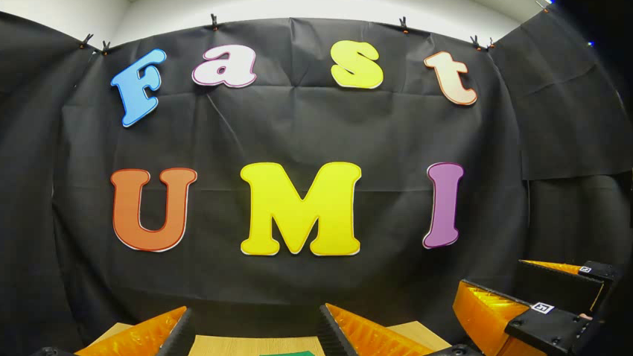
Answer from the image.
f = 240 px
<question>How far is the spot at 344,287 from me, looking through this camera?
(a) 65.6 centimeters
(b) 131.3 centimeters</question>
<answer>a</answer>
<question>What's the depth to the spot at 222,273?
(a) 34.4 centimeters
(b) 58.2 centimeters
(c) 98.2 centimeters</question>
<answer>b</answer>
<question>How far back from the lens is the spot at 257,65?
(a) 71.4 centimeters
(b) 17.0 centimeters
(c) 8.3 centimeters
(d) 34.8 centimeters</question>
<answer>a</answer>
